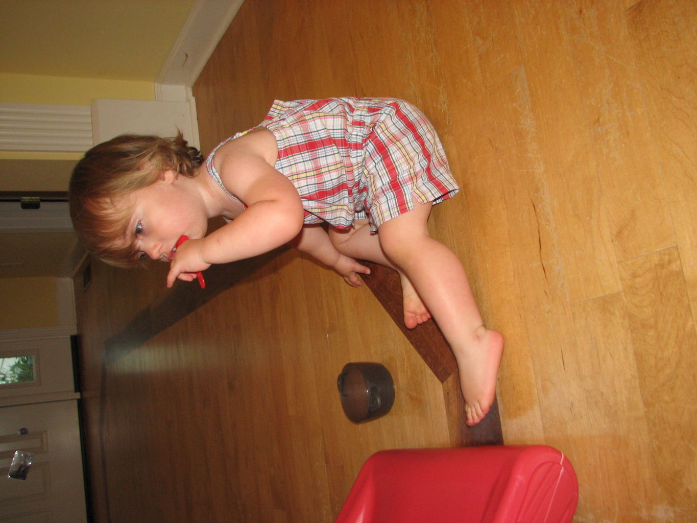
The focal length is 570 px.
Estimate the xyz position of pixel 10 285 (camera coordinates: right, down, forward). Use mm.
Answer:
(-2755, 198, 4672)

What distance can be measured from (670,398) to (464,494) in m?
0.32

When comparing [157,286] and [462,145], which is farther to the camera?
[157,286]

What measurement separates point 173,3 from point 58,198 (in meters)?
1.31

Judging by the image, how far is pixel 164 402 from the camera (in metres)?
3.01

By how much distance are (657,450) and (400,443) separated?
66 cm

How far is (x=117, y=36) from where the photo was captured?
7.51ft

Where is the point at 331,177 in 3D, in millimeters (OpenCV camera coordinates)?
(-34, -166, 1135)

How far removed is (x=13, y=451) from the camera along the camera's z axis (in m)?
4.39

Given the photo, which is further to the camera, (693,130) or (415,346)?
(415,346)

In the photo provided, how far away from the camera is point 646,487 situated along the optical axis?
2.54 ft

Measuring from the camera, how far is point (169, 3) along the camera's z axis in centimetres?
217

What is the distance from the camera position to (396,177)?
1.09 metres

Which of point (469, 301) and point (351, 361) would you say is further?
point (351, 361)

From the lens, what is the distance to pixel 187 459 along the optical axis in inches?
105

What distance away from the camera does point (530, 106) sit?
967 millimetres

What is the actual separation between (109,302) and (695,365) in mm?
3766

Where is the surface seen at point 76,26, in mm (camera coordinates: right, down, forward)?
(-1033, -894, 2180)

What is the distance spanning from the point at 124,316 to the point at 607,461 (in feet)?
10.8

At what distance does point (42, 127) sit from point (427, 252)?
6.51 feet

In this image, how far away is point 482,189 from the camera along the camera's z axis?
108 cm

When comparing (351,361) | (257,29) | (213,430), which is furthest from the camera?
(213,430)

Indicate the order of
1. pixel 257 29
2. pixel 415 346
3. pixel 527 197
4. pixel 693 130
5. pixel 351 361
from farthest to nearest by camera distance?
pixel 257 29 → pixel 351 361 → pixel 415 346 → pixel 527 197 → pixel 693 130
